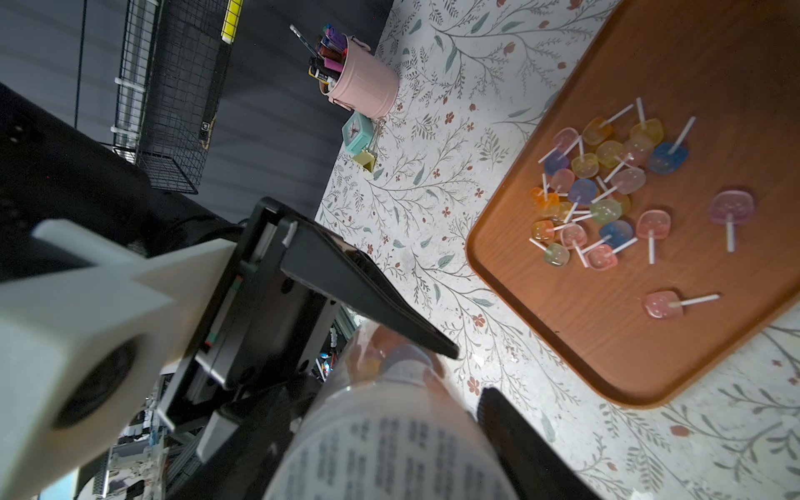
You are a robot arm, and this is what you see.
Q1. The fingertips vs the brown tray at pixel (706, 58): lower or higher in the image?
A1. Lower.

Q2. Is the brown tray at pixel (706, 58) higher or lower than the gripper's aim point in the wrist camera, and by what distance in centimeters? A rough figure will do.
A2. Up 11 centimeters.

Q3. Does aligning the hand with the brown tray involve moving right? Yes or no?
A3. Yes.

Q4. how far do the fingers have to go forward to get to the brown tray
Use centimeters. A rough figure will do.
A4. 20 centimeters.

